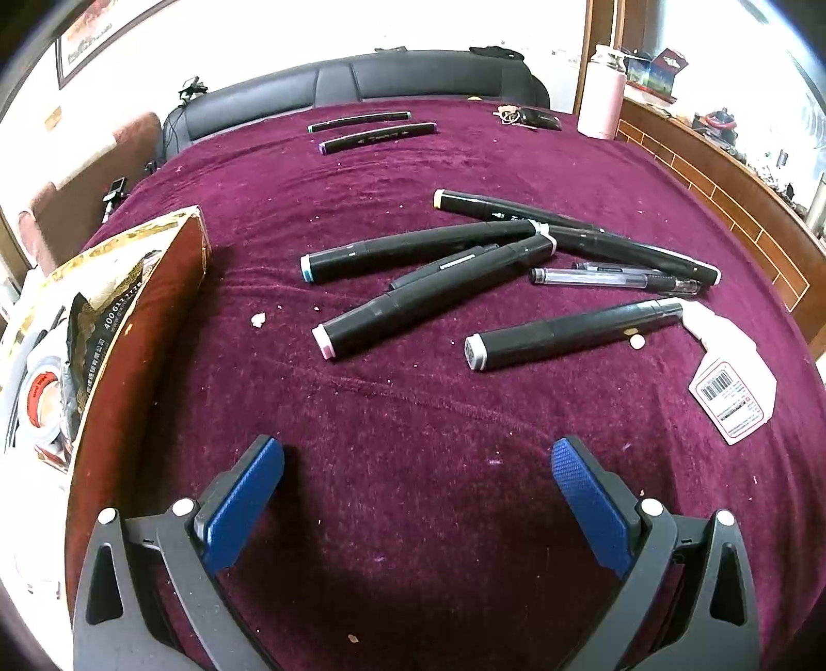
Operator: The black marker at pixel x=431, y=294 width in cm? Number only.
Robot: 1.8
